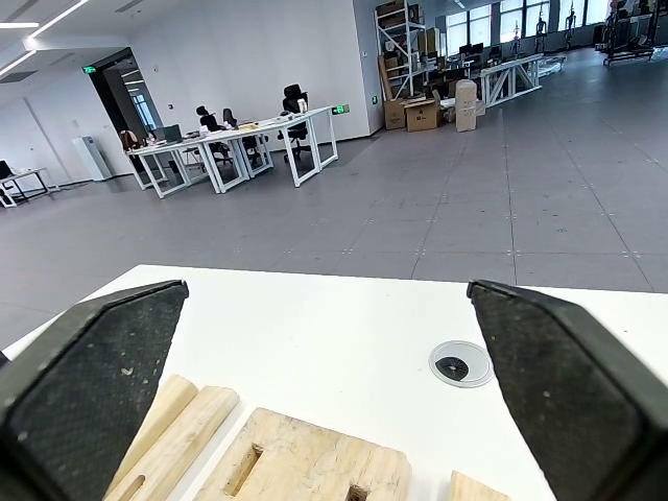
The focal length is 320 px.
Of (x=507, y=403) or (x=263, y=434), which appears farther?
(x=263, y=434)

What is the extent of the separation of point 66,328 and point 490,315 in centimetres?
9.6

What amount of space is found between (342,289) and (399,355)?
14.8cm

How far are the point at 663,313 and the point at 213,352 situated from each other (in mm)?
483

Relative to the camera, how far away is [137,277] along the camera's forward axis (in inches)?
25.35

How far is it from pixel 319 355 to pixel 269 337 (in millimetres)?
79

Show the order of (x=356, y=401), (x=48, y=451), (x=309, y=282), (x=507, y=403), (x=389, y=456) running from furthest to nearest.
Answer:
1. (x=309, y=282)
2. (x=356, y=401)
3. (x=389, y=456)
4. (x=507, y=403)
5. (x=48, y=451)

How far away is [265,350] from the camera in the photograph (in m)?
0.38

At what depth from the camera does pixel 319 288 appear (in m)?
0.47

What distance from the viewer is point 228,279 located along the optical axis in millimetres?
556

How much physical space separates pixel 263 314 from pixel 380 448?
0.854 ft

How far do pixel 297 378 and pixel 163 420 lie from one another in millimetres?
132

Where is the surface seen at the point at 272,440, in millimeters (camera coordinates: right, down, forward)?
(-45, 135, 254)

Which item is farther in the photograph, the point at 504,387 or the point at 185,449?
the point at 185,449

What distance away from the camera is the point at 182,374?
37.9cm

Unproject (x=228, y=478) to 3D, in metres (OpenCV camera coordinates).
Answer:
(-0.075, 0.153, 0.236)

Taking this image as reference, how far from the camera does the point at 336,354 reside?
13.88 inches

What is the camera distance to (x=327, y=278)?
48.9 cm

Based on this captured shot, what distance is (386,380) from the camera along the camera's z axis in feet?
1.02

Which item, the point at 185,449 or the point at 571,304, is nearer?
the point at 571,304

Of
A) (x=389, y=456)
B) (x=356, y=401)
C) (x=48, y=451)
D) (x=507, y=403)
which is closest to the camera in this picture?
(x=48, y=451)

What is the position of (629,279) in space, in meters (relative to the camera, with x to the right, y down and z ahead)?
(1.280, 0.031, 1.346)

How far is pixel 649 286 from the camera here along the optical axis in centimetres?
128.3
